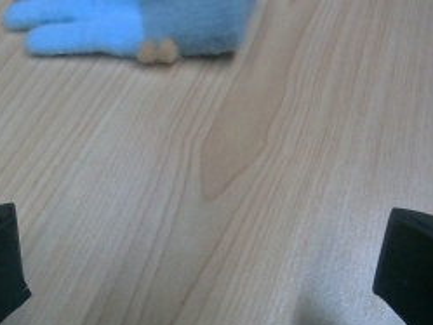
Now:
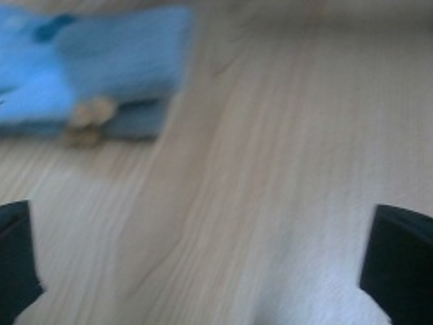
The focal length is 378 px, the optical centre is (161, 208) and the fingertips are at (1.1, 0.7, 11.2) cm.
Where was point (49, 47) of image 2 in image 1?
out of view
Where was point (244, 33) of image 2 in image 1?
out of view
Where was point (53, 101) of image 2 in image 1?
[124, 36]
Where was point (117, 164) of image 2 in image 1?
[195, 84]
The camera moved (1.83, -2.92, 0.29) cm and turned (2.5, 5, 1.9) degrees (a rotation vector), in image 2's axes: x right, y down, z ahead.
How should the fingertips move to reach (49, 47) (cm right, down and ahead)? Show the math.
Match in image 1: out of view, so can't triangulate
Estimated depth: about 18.2 cm
Right of the camera = (x - centre x) * depth / focal length = (49 - 161) * 18.2 / 378 = -5.4 cm
Down from the camera = (y - centre y) * depth / focal length = (47 - 208) * 18.2 / 378 = -7.8 cm
Offset = (right, down, depth) - fingertips = (-5.4, -7.8, 18.2) - (1.1, 0.7, 11.2) = (-6.5, -8.5, 7.0) cm
If I closed now, would that point be between the fingertips? no
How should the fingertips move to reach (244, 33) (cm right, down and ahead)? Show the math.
Match in image 1: out of view, so can't triangulate
Estimated depth: about 21.7 cm
Right of the camera = (x - centre x) * depth / focal length = (244 - 161) * 21.7 / 378 = 4.8 cm
Down from the camera = (y - centre y) * depth / focal length = (33 - 208) * 21.7 / 378 = -10.0 cm
Offset = (right, down, depth) - fingertips = (4.8, -10.0, 21.7) - (1.1, 0.7, 11.2) = (3.7, -10.7, 10.5) cm
If I closed now, would that point be between the fingertips? no
